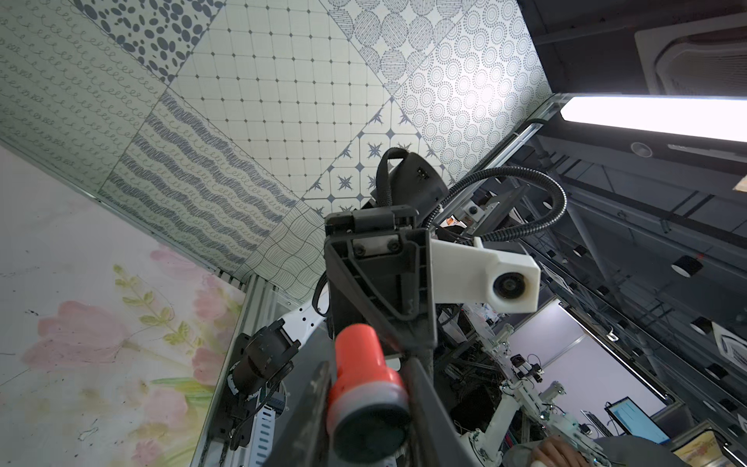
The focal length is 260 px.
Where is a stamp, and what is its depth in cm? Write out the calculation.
Pixel: (363, 380)
Endpoints: (329, 392), (408, 395)
Size in pixels = √((408 - 329)² + (395 - 392)²) = 79 px
True size ≈ 2.4 cm
Distance from the camera = focal length × true size / size in pixels = 260 × 2.4 / 79 = 7.9 cm
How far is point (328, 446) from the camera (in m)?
0.079
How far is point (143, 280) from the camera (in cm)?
51.1
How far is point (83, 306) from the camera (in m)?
0.411
